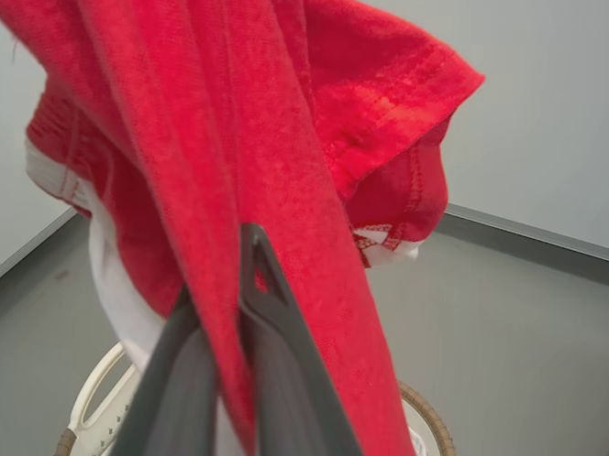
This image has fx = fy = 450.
The spot at pixel column 458, row 274 sits deeper in the scene than the spot at pixel column 42, row 345, by 14 cm.
The depth at the spot at pixel column 1, row 184 is 53 cm.
Comparing how far the spot at pixel column 481, row 376 and the spot at pixel column 422, row 276 are from the camera, the nearer is the spot at pixel column 481, row 376.
The distance between the lens and the spot at pixel column 571, row 219 is 64 cm.
The spot at pixel column 437, row 312 appears at a camera distance of 66 cm.
From the spot at pixel column 571, row 219 to the spot at pixel column 481, row 376 it is 24 cm.
